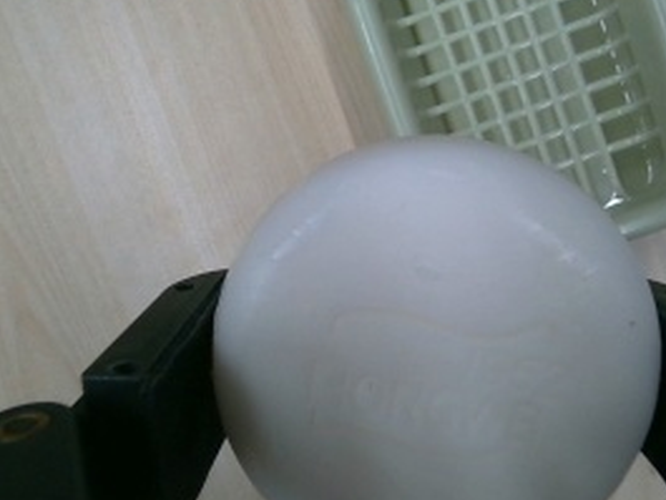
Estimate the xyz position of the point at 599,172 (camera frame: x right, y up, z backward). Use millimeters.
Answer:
(83, 24, -166)

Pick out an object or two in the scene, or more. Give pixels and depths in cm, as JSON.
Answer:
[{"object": "soap dish", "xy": [551, 76], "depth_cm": 16.8}, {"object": "white rounded soap bar", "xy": [436, 345], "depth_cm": 6.6}]

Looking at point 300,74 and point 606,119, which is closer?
point 606,119

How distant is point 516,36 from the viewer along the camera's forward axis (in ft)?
0.555

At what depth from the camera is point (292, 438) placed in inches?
2.84

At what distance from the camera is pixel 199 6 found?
19.6 centimetres

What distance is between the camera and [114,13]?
0.200 meters

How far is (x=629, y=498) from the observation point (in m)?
0.184

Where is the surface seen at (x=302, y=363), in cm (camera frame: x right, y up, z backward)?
(-0.4, -1.4, -6.9)

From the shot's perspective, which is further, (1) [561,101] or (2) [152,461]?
(1) [561,101]

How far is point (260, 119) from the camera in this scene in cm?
19.4

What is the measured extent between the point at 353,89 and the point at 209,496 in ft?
0.510

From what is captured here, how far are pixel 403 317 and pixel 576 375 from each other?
0.075ft

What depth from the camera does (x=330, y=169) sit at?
0.072 meters

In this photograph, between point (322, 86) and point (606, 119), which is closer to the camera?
point (606, 119)

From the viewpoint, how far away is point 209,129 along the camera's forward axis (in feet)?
0.645

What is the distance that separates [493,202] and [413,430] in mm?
30
